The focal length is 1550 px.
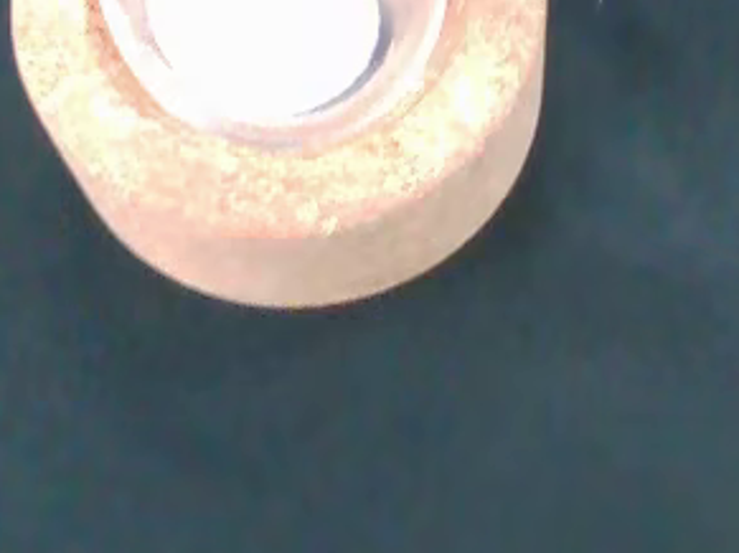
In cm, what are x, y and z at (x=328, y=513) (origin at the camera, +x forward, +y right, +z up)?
(23.4, -0.6, -3.6)

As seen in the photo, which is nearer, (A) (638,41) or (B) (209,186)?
(B) (209,186)

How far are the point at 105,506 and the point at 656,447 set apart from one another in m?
0.084

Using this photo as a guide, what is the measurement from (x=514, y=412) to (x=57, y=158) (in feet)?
0.282

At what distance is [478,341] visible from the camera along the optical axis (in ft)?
0.795

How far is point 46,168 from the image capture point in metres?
0.258

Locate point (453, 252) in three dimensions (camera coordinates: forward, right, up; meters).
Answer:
(0.247, 0.013, 0.004)

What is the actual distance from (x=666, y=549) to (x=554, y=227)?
0.055m

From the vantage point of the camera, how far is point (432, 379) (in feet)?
0.789

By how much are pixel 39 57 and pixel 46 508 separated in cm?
6.7

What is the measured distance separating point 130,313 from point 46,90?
0.038m

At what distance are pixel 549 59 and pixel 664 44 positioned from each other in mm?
19

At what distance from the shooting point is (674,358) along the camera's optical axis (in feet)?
0.785

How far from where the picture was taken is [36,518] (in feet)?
0.775

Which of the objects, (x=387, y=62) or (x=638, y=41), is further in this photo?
(x=638, y=41)

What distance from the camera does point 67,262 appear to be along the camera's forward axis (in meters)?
0.251

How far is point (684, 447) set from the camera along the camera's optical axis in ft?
0.768

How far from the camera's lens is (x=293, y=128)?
0.734 ft

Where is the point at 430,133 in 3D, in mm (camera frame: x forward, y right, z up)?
(223, 9, 21)

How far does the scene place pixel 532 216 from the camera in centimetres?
24.9

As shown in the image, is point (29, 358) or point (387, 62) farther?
point (29, 358)
